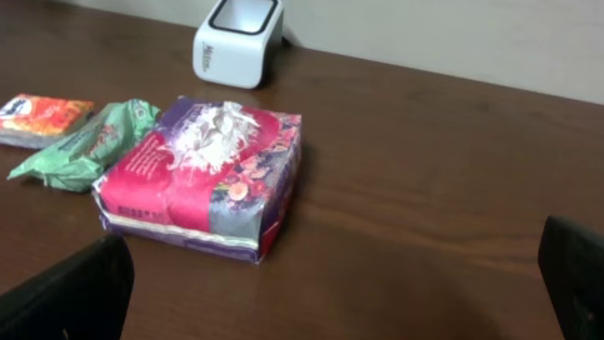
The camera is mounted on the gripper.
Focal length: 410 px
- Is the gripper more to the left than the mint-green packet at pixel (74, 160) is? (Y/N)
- N
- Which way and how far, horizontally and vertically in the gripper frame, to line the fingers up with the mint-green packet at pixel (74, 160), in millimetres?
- Shift 192mm left and 88mm down.
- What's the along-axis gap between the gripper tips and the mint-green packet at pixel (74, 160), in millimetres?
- I'd say 190mm.
